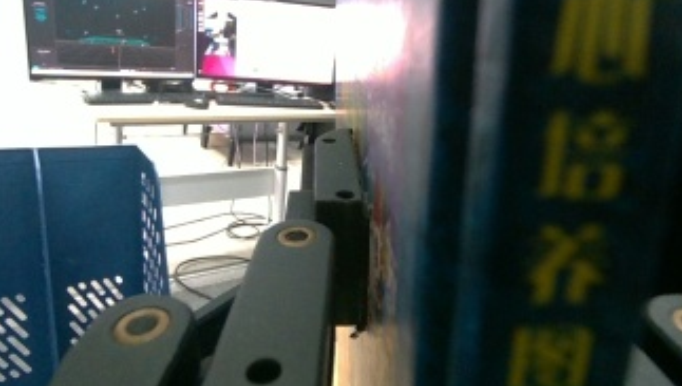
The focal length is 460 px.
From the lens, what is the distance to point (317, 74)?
6.822 ft

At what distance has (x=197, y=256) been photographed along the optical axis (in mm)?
2188

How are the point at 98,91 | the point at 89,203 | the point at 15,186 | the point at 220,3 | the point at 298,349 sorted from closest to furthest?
the point at 298,349
the point at 15,186
the point at 89,203
the point at 98,91
the point at 220,3

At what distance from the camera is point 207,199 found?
83.80 inches

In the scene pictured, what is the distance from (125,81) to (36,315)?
1523mm

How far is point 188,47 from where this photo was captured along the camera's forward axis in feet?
6.232

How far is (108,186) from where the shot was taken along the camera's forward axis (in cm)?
42.7

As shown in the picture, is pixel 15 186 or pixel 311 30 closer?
pixel 15 186

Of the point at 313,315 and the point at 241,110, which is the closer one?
the point at 313,315

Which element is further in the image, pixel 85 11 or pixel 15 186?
pixel 85 11

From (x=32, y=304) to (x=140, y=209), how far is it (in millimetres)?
126

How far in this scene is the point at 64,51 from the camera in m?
1.556

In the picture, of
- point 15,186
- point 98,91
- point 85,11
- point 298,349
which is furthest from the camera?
point 98,91

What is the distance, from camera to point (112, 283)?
0.461 m

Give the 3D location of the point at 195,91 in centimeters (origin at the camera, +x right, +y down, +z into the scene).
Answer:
(-60.9, -42.6, 190.7)

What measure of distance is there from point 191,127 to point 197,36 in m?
2.537

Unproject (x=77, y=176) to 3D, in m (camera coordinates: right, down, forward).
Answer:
(-0.236, -0.015, 0.409)

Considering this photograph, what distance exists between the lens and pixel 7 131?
1.547 m

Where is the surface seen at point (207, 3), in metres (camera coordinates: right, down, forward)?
(-0.559, -0.801, 1.898)

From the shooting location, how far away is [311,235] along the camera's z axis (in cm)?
8.5

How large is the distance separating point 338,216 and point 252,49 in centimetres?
203.6

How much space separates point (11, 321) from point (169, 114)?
4.026 feet

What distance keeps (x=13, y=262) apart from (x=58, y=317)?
7.2cm
